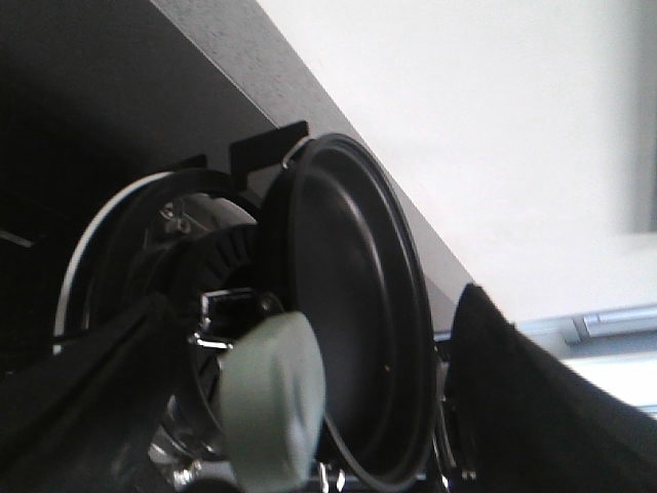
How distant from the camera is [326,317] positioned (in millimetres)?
246

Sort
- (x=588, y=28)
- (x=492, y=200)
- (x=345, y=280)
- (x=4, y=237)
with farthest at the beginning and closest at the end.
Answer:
1. (x=492, y=200)
2. (x=588, y=28)
3. (x=345, y=280)
4. (x=4, y=237)

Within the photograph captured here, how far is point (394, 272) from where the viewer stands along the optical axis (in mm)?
298

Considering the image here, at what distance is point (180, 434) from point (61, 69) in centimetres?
16.2

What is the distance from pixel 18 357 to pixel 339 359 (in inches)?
5.32

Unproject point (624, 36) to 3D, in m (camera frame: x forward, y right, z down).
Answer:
(0.420, 0.245, -0.155)

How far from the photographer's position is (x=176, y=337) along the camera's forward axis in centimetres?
10.7

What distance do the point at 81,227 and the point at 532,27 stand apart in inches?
14.69

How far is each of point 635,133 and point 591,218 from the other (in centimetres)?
20.6

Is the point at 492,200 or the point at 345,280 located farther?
the point at 492,200

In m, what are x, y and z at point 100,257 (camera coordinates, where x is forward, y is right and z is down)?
(0.194, -0.088, 0.013)

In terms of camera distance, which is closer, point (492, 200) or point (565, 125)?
point (565, 125)

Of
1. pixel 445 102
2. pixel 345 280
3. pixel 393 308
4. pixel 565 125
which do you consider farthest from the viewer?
pixel 565 125

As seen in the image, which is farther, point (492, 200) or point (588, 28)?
point (492, 200)

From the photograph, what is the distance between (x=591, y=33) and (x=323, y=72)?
22.6cm

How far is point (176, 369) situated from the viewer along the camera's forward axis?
11.1 cm

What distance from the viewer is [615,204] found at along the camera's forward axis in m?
0.682

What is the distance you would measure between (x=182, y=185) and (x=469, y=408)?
0.590ft

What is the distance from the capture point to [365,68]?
0.457 metres

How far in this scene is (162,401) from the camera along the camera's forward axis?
104mm

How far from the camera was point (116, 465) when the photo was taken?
0.281ft

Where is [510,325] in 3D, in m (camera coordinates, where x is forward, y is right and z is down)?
(0.095, 0.034, 0.019)

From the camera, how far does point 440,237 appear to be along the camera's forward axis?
2.551ft
